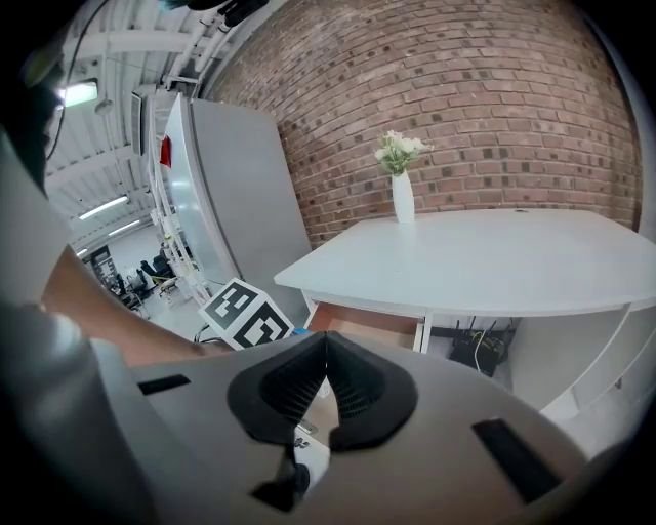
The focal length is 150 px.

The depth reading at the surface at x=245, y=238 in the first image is 0.605 metres.
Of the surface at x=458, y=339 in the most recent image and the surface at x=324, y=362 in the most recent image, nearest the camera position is the surface at x=324, y=362 in the most recent image.
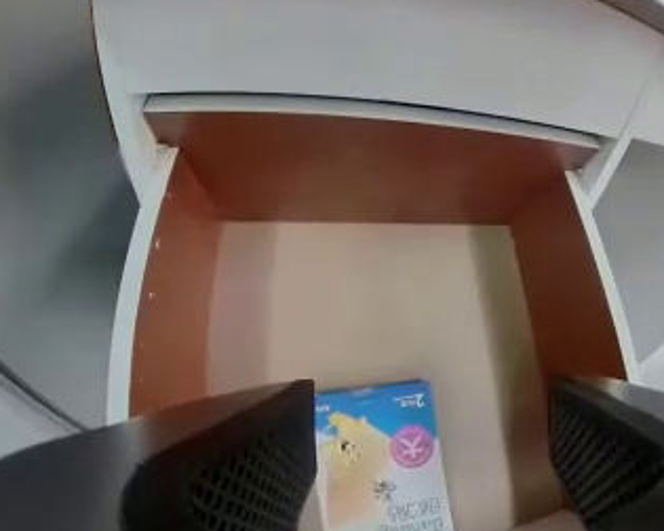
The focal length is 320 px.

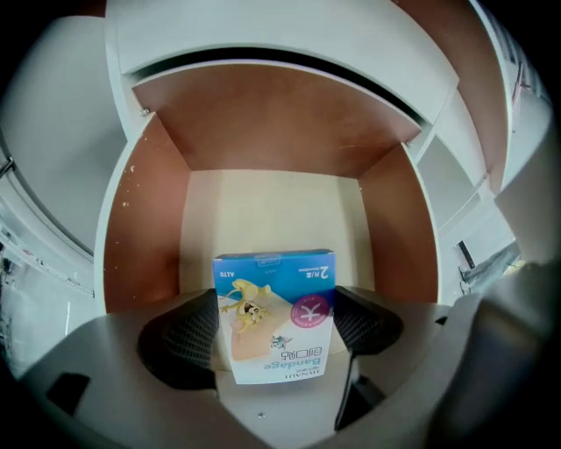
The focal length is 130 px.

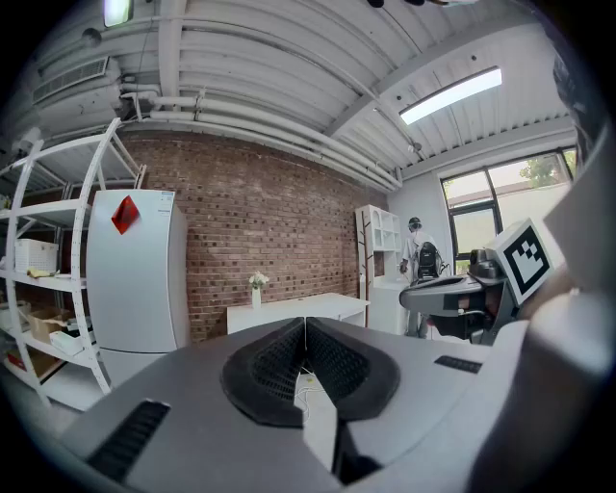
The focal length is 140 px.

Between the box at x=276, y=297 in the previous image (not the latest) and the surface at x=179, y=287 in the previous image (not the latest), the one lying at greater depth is the surface at x=179, y=287 in the previous image (not the latest).
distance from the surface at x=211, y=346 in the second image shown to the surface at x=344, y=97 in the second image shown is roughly 0.205 metres
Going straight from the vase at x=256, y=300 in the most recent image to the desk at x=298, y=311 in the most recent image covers 0.369 metres.
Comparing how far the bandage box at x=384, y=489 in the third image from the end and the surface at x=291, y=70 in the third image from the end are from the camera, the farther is the bandage box at x=384, y=489 in the third image from the end.
